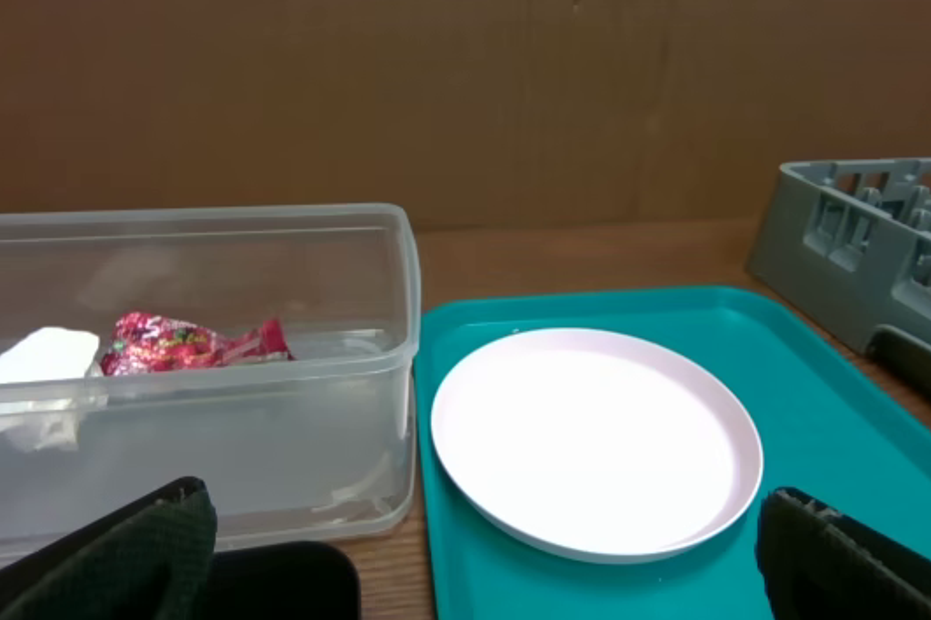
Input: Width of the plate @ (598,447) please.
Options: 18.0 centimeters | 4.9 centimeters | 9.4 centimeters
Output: 18.0 centimeters
